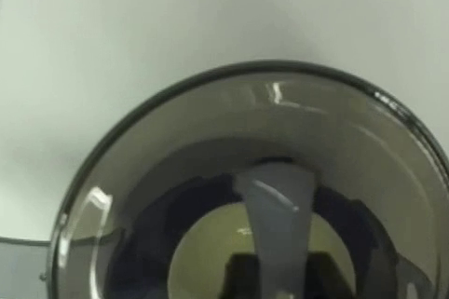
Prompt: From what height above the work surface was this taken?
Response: 31.7 cm.

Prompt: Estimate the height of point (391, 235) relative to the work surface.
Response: 14.1 cm.

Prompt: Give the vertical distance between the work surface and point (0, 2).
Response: 0.0 cm.

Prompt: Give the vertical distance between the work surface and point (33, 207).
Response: 0.0 cm.

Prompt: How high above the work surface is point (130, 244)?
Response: 14.1 cm.

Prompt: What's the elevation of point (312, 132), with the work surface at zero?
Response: 13.9 cm.

